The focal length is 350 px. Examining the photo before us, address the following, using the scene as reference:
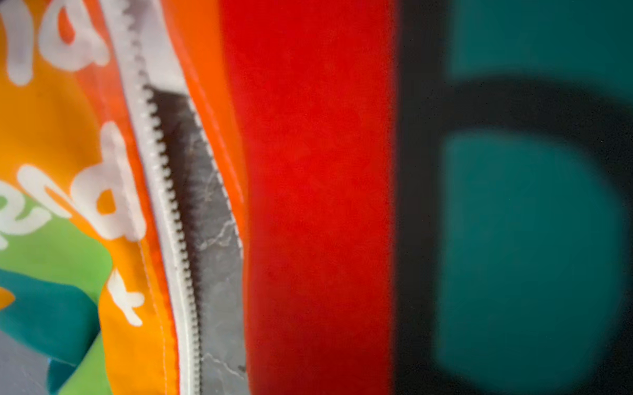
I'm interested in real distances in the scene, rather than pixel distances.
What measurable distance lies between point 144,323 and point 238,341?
35 millimetres

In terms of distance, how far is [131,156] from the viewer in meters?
0.10

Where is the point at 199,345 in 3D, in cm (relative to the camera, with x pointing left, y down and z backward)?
(4.5, 5.4, -13.1)

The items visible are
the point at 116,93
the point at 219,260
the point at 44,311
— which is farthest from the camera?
the point at 44,311

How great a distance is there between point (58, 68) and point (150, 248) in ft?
0.17

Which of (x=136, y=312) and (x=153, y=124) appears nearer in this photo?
(x=153, y=124)

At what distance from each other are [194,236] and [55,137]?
0.158ft

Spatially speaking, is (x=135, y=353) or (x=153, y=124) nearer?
(x=153, y=124)

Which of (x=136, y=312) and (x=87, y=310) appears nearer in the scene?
(x=136, y=312)

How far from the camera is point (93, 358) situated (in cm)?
14.5

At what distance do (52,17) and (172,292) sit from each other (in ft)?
0.26

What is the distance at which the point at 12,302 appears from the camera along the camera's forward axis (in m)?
0.14

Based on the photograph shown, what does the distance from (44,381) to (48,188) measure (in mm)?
229

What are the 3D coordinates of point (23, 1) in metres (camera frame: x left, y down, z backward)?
(0.074, -0.045, -0.091)

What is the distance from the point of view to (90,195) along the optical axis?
10.7 cm

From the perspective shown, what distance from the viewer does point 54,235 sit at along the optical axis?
122mm

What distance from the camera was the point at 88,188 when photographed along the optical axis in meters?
0.11

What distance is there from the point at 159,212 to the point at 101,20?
48 millimetres

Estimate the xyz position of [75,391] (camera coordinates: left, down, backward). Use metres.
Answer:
(0.111, 0.084, -0.153)

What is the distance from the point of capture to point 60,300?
0.14 meters

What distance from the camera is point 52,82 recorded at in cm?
9.7

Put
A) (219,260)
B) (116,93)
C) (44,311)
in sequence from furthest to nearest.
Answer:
(44,311), (219,260), (116,93)

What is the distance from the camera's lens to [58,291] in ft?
0.46
